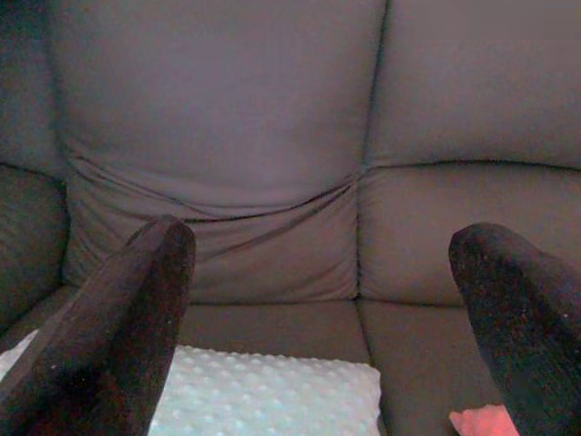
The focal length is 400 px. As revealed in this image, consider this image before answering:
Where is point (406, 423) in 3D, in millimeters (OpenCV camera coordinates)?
(138, 244, 475)

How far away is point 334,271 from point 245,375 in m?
0.282

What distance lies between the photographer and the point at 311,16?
0.537 m

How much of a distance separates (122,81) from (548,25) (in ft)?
1.991

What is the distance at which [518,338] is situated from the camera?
74 mm

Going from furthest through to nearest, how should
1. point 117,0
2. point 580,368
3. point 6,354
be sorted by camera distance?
1. point 117,0
2. point 6,354
3. point 580,368

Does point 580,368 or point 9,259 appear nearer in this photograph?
point 580,368

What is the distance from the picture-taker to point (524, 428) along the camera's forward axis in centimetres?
7.2

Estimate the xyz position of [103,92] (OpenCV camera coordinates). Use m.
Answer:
(-0.262, -0.176, 0.551)

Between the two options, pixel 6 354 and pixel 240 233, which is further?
pixel 240 233

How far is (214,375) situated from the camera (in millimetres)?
401

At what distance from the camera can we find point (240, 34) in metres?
0.529

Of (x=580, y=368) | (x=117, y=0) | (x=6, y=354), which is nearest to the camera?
(x=580, y=368)

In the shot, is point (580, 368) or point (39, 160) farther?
point (39, 160)

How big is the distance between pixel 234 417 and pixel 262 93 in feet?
1.319

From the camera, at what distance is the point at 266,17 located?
1.734 feet

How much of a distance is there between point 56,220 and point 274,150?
0.369 m

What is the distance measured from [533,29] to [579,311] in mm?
646

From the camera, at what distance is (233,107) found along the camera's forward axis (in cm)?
55.4

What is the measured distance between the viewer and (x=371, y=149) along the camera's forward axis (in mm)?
651

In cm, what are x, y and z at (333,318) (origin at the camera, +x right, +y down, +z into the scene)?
(6.6, 15.6, 61.9)

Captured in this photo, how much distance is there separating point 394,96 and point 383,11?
0.121 metres

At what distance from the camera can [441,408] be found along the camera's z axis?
490 mm
